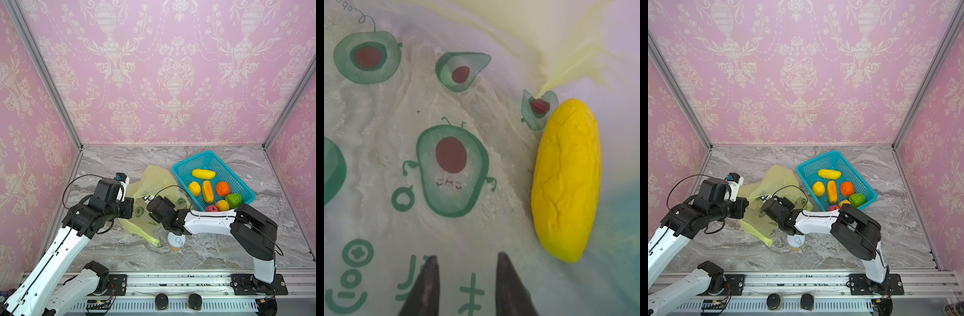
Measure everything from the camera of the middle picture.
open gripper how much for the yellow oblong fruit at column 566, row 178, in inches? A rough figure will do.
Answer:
2
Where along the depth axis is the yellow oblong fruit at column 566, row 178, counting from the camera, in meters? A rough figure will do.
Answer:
0.18
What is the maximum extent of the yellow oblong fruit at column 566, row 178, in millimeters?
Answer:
119
